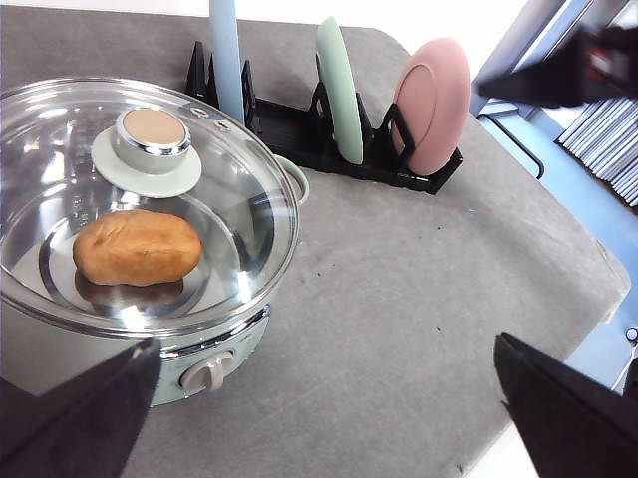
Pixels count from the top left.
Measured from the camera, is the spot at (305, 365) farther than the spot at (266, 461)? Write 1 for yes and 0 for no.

1

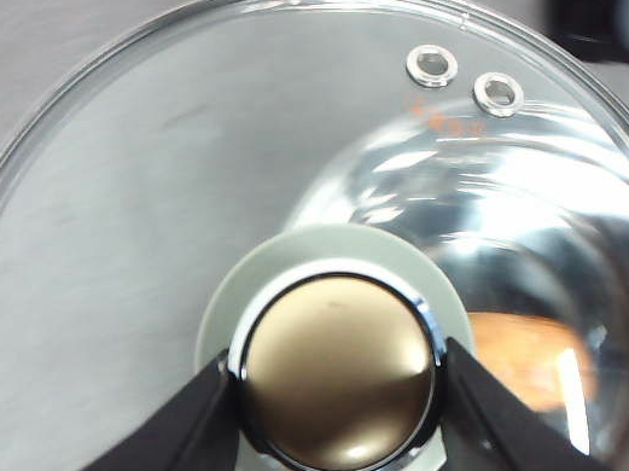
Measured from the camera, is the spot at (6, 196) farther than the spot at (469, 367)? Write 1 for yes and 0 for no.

1

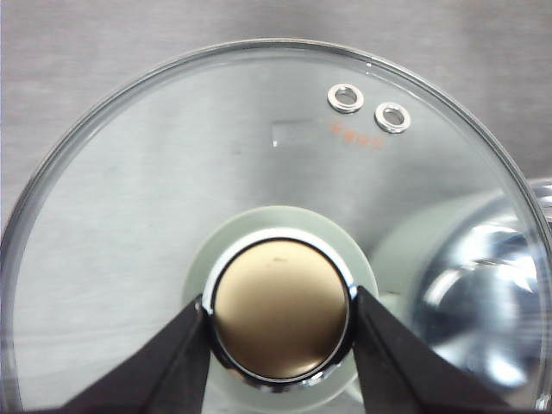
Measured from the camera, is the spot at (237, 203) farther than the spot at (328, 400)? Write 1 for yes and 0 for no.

1

